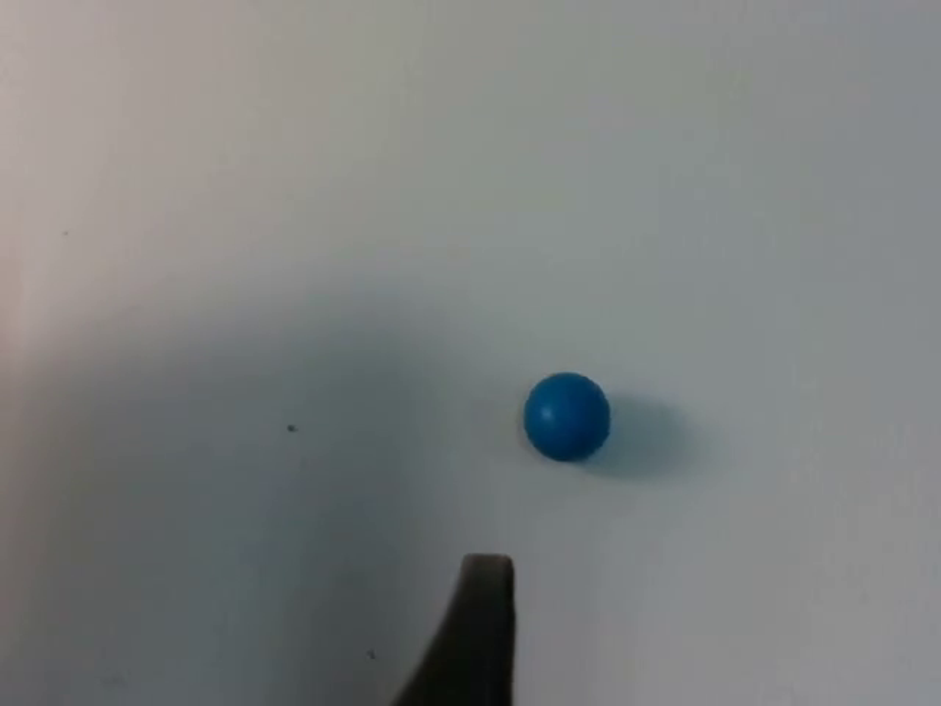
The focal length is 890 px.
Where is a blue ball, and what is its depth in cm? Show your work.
Location: (566, 412)
Opposite edges: (566, 372), (566, 461)
Size in pixels = 461 − 372 = 89 px
Actual size ≈ 4.5 cm
Distance = focal length × actual size / size in pixels = 890 × 4.5 / 89 = 45.0 cm
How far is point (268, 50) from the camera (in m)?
0.582
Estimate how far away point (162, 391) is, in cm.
48.9
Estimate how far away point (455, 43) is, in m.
0.582
